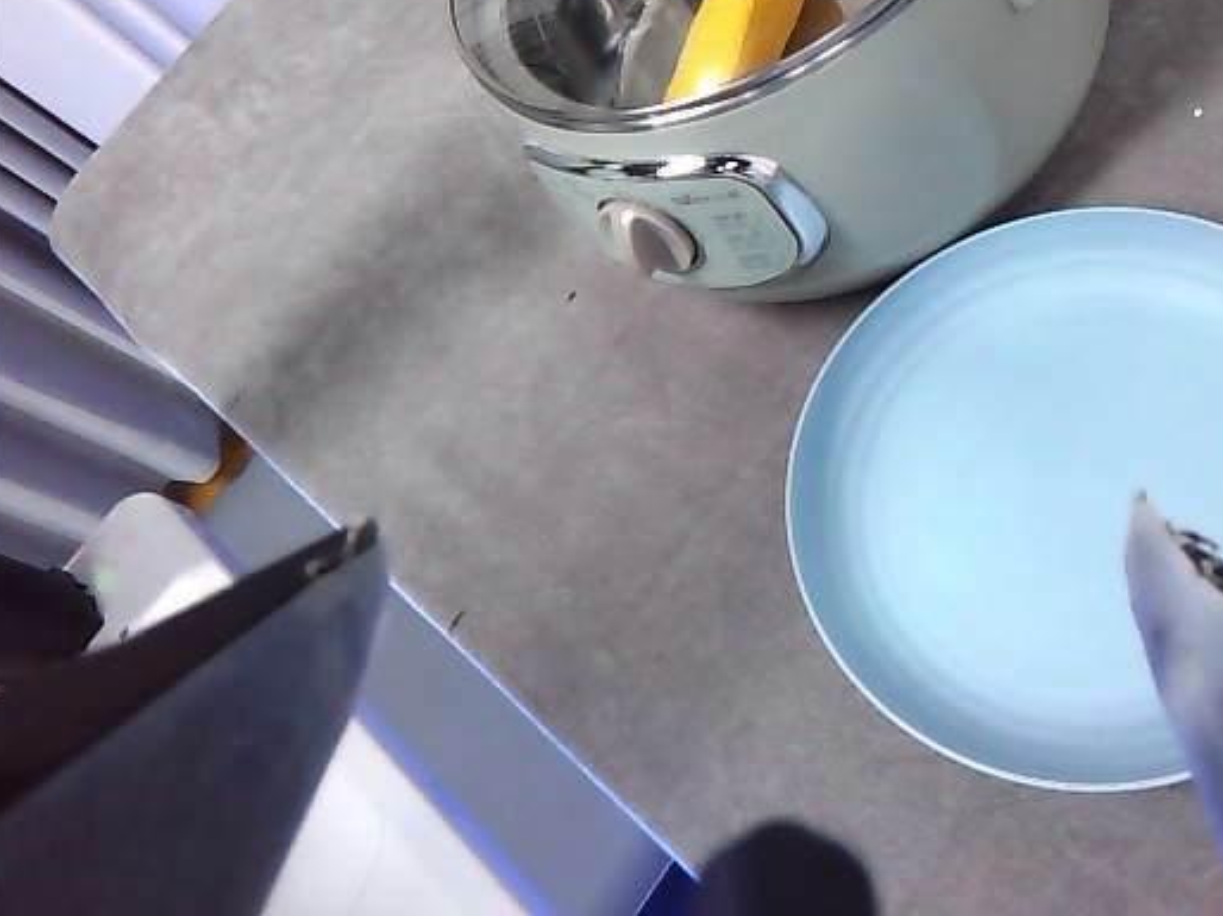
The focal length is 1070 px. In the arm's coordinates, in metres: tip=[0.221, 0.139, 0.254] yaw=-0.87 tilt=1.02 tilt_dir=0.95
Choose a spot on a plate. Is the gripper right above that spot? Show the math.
Plate: at (1076, 358)
Going straight down, the gripper lands at: (1055, 859)
Error right in the image ≈ 0.034 m
Error up in the image ≈ 0.161 m
Image right, in the arm's axes = (cos(yaw), sin(yaw)) = (cos(-0.87), sin(-0.87)) = (0.645, -0.764)
Image up, in the arm's axes = (-sin(yaw), cos(yaw)) = (0.764, 0.645)
Move = error right × image right + error up × image up = 0.034 × (0.645, -0.764) + 0.161 × (0.764, 0.645) = (0.145, 0.078) m
Goal = tip + move = (0.221, 0.139) + (0.145, 0.078) = (0.366, 0.217) m
Length of the move = √(0.145² + 0.078²) = 0.165 m
Lined up (within 0.02 m)? 0.165 ≥ 0.02, so no
